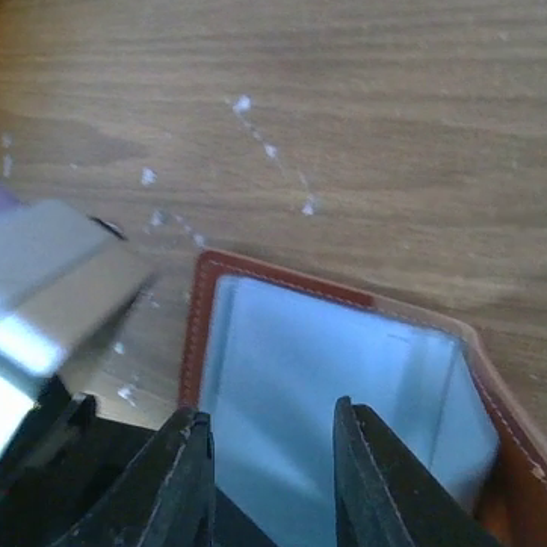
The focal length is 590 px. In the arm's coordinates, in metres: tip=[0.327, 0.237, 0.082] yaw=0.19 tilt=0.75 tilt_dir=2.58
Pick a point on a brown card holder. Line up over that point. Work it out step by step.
Brown card holder: at (535, 505)
Spot straight below the gripper: (415, 371)
Error right in the image ≈ 0.027 m
Error up in the image ≈ -0.028 m
Image right, in the arm's axes = (cos(yaw), sin(yaw)) = (cos(0.19), sin(0.19)) = (0.982, 0.189)
Image up, in the arm's axes = (-sin(yaw), cos(yaw)) = (-0.189, 0.982)
Move = error right · image right + error up · image up = 0.027 · (0.982, 0.189) + (-0.028) · (-0.189, 0.982) = (0.032, -0.022) m
Target = tip + move = (0.327, 0.237) + (0.032, -0.022) = (0.359, 0.215) m
Distance to move = √(0.032² + (-0.022)²) = 0.039 m
Lined up before the move (within 0.02 m)? 0.039 ≥ 0.02, so no
